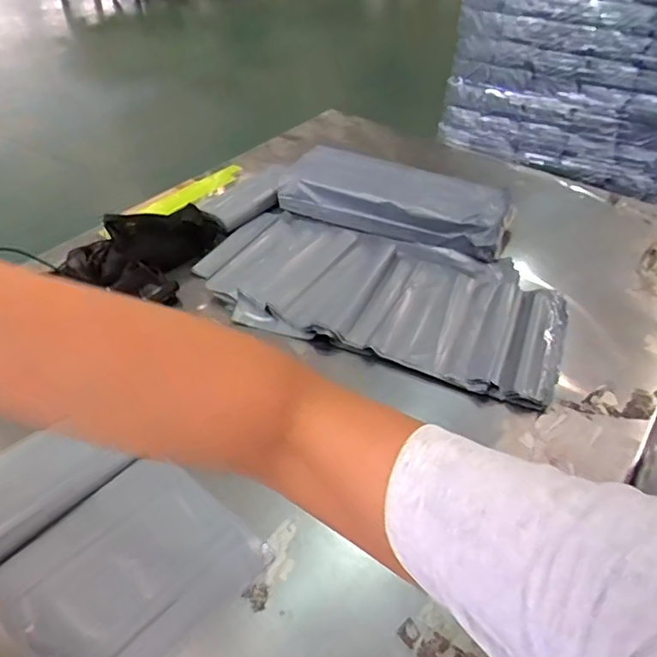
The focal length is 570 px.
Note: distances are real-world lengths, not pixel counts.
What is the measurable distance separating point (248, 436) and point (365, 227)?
136.7 centimetres

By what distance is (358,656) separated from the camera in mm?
779

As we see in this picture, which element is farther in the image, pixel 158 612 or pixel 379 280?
pixel 379 280

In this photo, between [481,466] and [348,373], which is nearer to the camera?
[481,466]

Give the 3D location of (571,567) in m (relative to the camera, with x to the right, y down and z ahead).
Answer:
(0.096, 0.094, 0.225)

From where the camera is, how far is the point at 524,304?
1.307 metres

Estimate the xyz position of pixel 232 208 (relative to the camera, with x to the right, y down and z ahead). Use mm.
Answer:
(-270, -335, 1598)

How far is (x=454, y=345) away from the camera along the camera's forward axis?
121.6 cm

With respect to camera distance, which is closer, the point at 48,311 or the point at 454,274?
the point at 48,311

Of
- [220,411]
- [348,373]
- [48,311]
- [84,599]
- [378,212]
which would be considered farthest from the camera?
[378,212]

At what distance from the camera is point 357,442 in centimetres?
28.0

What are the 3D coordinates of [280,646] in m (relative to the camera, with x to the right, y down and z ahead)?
(-0.066, 0.443, 0.795)

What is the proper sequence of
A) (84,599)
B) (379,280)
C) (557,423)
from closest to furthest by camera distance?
(84,599), (557,423), (379,280)

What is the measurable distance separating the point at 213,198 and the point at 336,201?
35.7 centimetres

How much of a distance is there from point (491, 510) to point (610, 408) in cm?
102.9

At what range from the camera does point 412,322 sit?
124.8cm

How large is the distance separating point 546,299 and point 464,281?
7.56 inches

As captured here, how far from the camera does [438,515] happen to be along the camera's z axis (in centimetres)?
24.8

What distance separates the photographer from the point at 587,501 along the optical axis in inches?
9.48

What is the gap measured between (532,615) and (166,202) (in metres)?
1.716

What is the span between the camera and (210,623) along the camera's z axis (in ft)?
2.668

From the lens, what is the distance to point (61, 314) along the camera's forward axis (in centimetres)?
24.2

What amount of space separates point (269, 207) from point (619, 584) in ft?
5.022
